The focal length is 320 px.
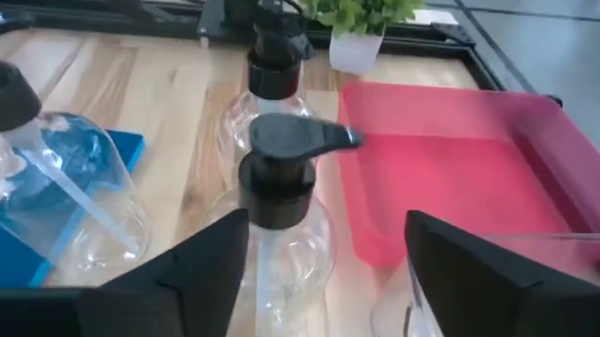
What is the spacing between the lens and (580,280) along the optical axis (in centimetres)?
6.1

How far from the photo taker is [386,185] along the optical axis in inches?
13.80

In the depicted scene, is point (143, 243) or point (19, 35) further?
point (19, 35)

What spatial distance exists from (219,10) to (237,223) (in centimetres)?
49.0

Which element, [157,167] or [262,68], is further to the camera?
[157,167]

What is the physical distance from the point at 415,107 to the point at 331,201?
0.155m

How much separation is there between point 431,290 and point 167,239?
24.8 cm

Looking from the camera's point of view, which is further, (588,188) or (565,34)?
(565,34)

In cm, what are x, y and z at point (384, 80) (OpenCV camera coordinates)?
(12.7, -13.2, 47.8)

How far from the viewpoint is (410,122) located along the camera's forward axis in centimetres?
39.2

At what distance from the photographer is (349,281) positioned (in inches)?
10.99

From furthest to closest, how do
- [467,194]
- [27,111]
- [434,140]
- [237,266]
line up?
[434,140]
[467,194]
[27,111]
[237,266]

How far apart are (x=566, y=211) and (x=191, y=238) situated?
0.418 meters

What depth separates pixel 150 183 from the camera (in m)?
0.315

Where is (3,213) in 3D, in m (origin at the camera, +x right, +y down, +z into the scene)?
(-0.161, 0.024, 0.169)

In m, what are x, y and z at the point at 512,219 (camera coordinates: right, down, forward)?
(0.228, 0.055, 0.341)

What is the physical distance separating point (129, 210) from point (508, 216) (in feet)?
1.218

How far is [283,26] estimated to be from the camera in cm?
16.3

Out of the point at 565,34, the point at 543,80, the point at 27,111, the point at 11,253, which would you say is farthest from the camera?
the point at 565,34

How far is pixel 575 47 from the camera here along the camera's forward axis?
265.6cm

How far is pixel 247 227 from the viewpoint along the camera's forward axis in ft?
0.344

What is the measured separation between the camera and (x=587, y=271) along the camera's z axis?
29.4 centimetres

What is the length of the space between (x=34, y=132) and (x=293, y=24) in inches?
5.68
